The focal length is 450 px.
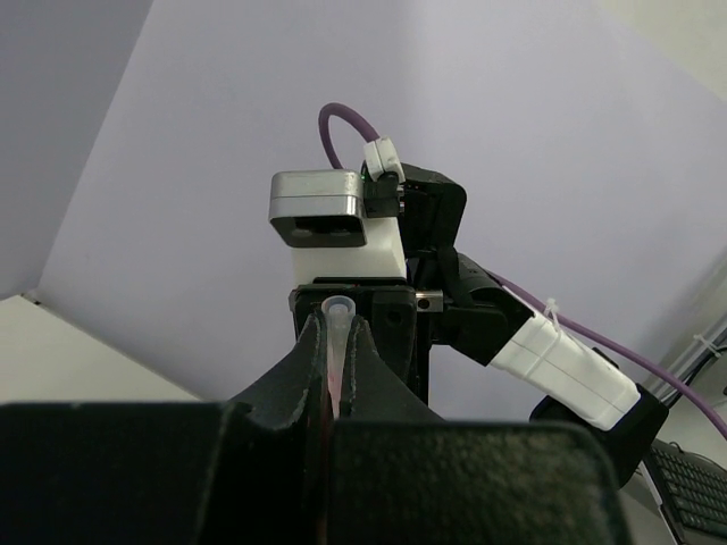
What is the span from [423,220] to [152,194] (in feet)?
2.01

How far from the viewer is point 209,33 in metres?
0.69

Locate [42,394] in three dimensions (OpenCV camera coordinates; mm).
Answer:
(-443, 166, 610)

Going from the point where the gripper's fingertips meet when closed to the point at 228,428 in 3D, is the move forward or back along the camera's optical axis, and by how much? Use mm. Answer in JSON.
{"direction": "back", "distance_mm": 113}

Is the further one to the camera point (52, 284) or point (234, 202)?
point (52, 284)

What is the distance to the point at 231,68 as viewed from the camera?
696mm

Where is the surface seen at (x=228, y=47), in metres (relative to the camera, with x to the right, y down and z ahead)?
(-0.208, -0.357, 0.689)

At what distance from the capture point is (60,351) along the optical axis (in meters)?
0.69

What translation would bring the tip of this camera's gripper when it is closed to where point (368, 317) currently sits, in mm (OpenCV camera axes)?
(9, 3, 74)

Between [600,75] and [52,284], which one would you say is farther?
[52,284]

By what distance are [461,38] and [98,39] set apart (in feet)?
1.73

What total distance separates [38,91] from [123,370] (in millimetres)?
430

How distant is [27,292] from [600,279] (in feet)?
3.30

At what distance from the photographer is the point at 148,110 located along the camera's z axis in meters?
0.72

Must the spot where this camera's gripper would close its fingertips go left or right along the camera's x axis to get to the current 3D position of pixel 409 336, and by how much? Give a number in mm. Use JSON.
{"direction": "right", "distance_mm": 29}

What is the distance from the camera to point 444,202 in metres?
0.29

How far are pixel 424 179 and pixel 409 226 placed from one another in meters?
0.03

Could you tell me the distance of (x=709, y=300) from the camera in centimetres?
75.4

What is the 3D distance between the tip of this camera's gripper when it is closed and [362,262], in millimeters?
88

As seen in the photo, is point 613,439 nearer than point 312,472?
No

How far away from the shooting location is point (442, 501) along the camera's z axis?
0.03m

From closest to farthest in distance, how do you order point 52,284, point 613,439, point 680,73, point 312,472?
1. point 312,472
2. point 613,439
3. point 680,73
4. point 52,284

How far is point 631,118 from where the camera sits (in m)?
0.69

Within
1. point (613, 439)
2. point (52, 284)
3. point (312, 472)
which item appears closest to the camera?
point (312, 472)

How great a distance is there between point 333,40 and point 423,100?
0.544 ft

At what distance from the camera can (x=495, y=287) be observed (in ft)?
1.05

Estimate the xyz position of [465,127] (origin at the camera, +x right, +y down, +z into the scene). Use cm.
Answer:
(16.4, -23.5, 70.5)
